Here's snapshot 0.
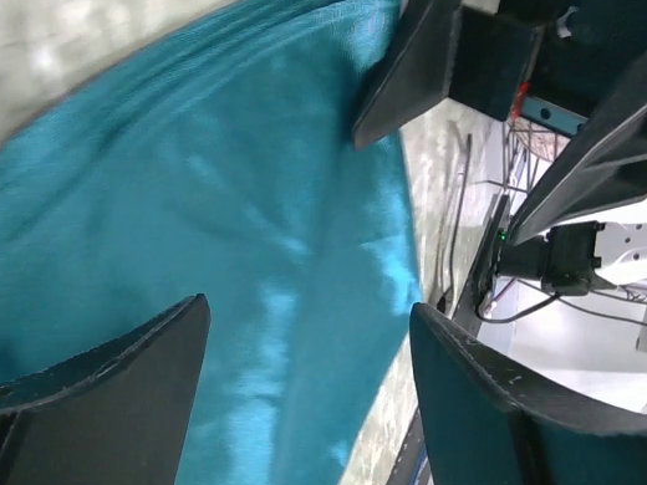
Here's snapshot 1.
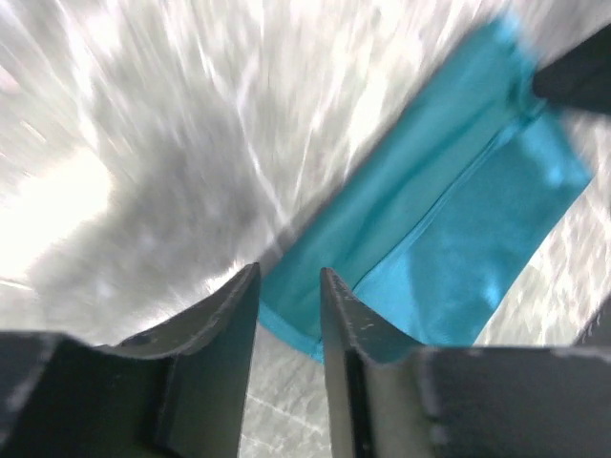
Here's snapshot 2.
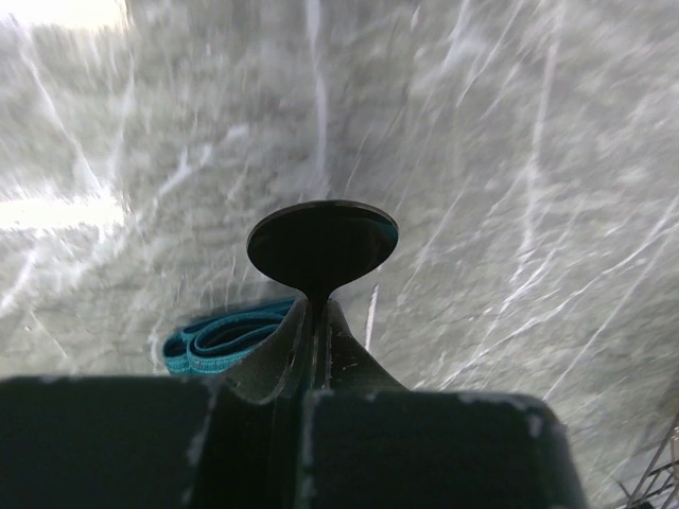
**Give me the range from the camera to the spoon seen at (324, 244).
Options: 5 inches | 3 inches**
5 inches

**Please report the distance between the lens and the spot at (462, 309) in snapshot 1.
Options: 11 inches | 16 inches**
11 inches

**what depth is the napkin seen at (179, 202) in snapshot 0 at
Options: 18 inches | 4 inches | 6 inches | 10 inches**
6 inches

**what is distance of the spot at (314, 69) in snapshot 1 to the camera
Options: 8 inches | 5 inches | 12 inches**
8 inches

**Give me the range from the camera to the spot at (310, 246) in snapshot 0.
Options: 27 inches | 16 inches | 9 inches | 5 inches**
9 inches

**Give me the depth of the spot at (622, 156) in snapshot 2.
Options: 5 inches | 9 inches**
9 inches

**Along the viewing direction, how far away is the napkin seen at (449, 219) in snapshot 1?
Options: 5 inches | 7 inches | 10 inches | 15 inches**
10 inches

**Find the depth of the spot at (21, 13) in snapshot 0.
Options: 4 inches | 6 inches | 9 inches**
4 inches

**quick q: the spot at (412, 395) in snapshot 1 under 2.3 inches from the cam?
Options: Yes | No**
Yes

